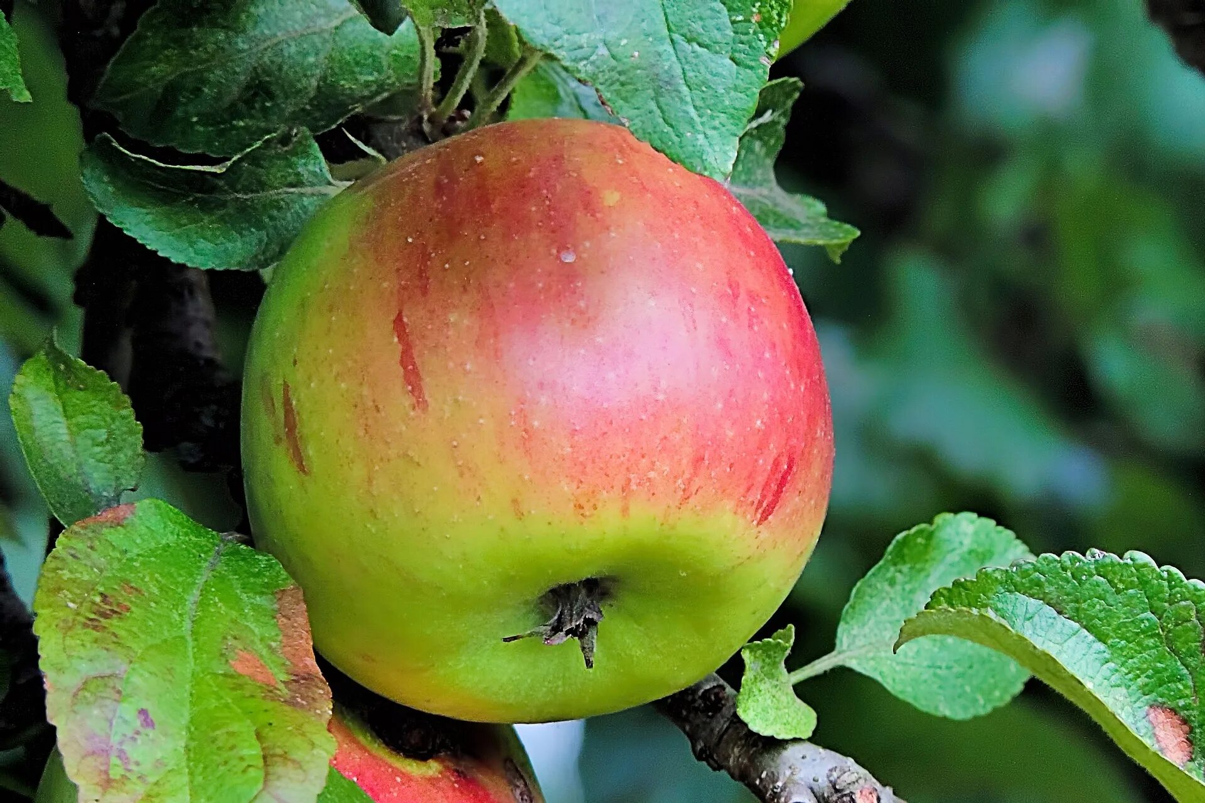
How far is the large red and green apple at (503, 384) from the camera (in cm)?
63.1
